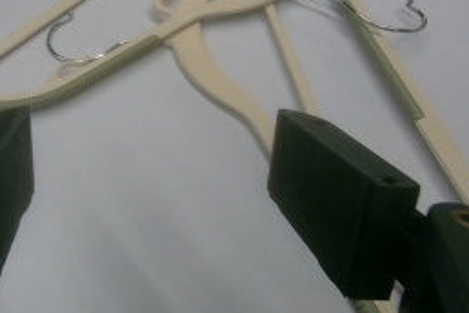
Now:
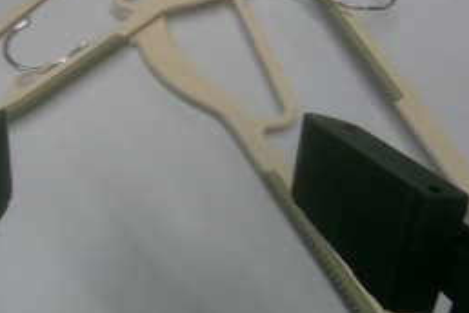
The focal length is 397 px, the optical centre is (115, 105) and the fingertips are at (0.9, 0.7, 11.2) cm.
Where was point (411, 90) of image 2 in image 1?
[434, 111]
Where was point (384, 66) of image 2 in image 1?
[408, 86]
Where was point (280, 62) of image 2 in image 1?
[307, 74]
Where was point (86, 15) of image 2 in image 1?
[125, 15]
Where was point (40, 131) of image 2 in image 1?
[76, 119]
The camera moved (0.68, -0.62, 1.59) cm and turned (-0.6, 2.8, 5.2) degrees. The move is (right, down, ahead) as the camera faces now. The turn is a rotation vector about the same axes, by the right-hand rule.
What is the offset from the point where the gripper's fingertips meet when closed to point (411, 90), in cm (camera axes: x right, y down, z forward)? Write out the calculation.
In image 1: (434, 111)
Lens distortion: small
Without the rotation = (434, 111) rotated by (0.6, -2.8, -5.2) degrees = (402, 80)
Disparity in y = 80 - 90 = -10 px
Pixels from centre = 80 - 105 = -25 px
Depth = (focal length * move down - pixels from centre * move ahead) / disparity = (397 * (-0.62) - (-25) * 1.59) / (-10) = (-246.14 - (-39.75)) / (-10) = -206.39 / (-10) = 20.6 cm
Right of the camera ≈ 15.6 cm
Down from the camera ≈ -0.8 cm
Offset = (right, down, depth) - fingertips = (15.6, -0.8, 20.6) - (0.9, 0.7, 11.2) = (14.7, -1.5, 9.4) cm
Between the fingers? no
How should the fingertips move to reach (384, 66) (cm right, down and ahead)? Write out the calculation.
In image 1: (408, 86)
Lens distortion: small
Without the rotation = (408, 86) rotated by (0.6, -2.8, -5.2) degrees = (376, 58)
Disparity in x = 376 - 384 = -8 px, too small to triangulate
Estimated depth ≈ 21.1 cm
Right of the camera = (x - centre x) * depth / focal length = (384 - 115) * 21.1 / 397 = 14.3 cm
Down from the camera = (y - centre y) * depth / focal length = (66 - 105) * 21.1 / 397 = -2.1 cm
Offset = (right, down, depth) - fingertips = (14.3, -2.1, 21.1) - (0.9, 0.7, 11.2) = (13.4, -2.8, 9.9) cm
Between the fingers? no
